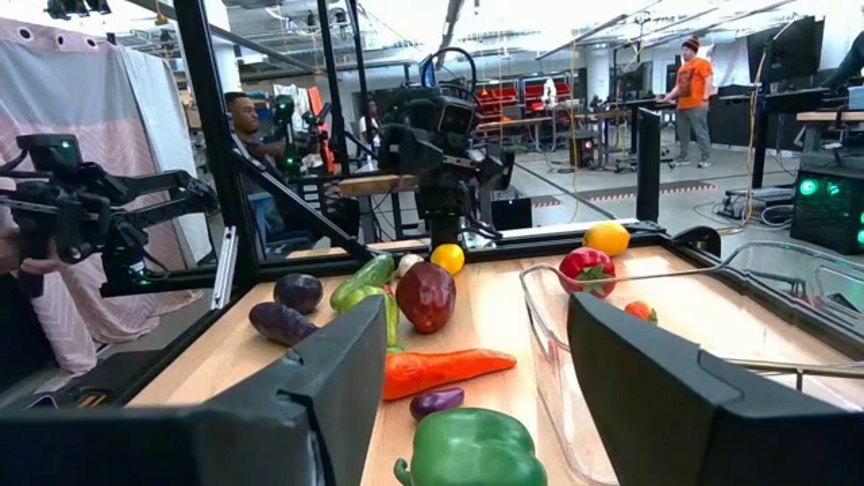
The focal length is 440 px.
Express the green pepper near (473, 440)'s location in a fingertip-centered frame whose axes match the camera (x right, y down, z forward). Units: cm. [1.3, 9.4, 14.0]
What is the position of the carrot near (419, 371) expressed in the camera frame? Axes: x right, y down, z forward. Answer in cm. [-1.1, 12.0, 40.4]
